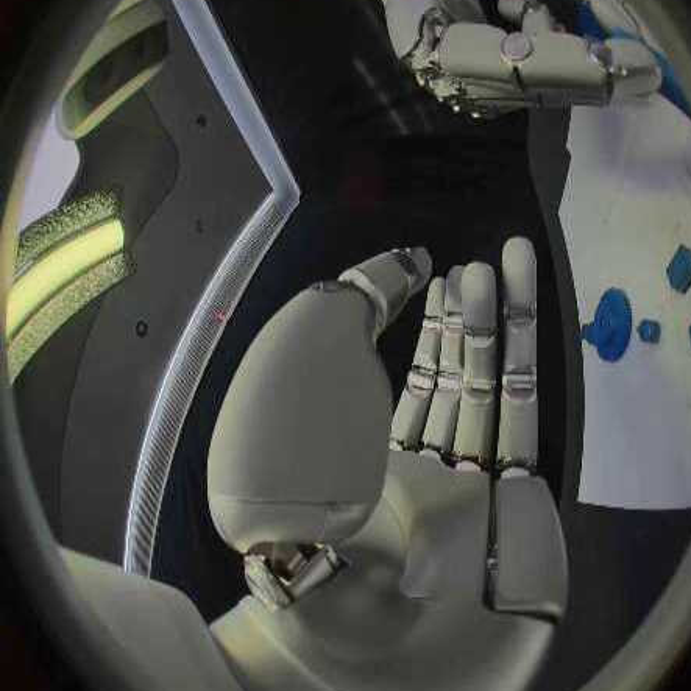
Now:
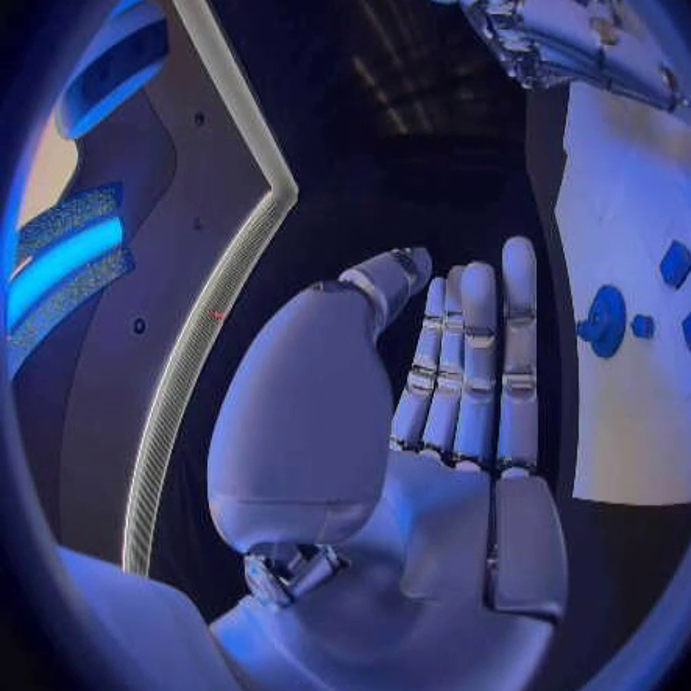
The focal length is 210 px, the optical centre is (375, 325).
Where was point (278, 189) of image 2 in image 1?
[280, 191]
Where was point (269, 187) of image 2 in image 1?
[270, 189]
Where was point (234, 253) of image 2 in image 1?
[236, 255]
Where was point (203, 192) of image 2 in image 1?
[204, 194]
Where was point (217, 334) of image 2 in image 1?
[219, 336]
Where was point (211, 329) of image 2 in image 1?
[213, 331]
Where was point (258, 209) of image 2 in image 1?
[260, 211]
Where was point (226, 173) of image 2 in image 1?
[228, 175]
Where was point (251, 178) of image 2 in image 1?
[253, 180]
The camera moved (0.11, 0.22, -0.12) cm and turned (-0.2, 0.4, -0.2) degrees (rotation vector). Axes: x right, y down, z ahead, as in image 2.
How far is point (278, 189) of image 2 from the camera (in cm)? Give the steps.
In image 1: (280, 191)
Lens distortion: too large to triangulate
Estimated depth ≈ 157.5 cm
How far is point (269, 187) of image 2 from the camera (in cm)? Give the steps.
In image 1: (270, 189)
Lens distortion: too large to triangulate
Estimated depth ≈ 148.2 cm
